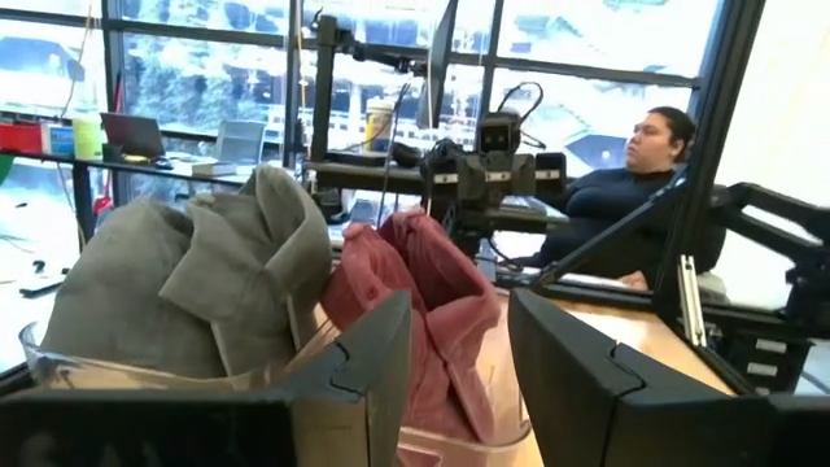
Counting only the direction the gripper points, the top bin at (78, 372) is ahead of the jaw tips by 114 mm.
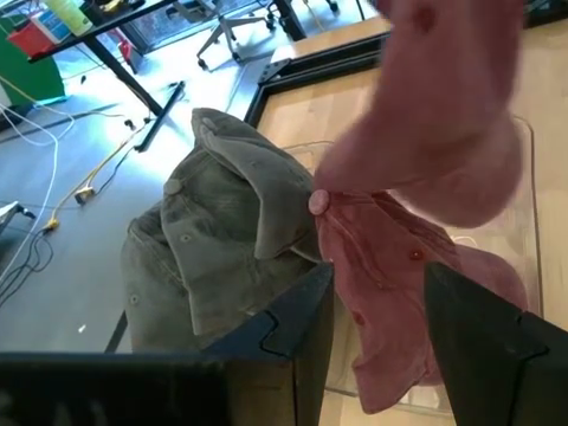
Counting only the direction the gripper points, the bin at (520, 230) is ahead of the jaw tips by 265 mm.
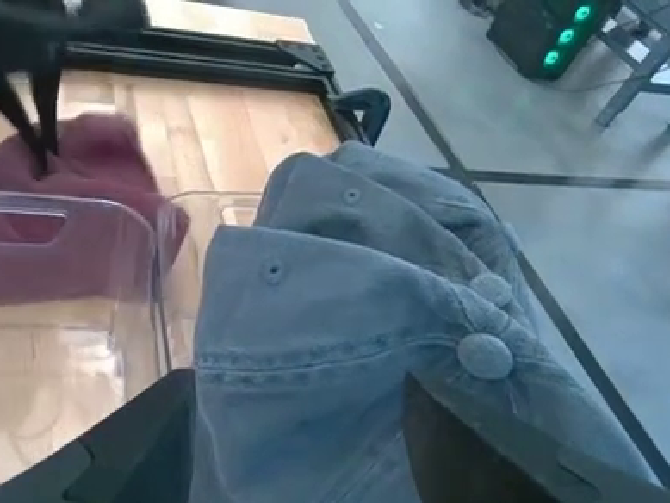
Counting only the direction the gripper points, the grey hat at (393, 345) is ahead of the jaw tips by 73 mm.
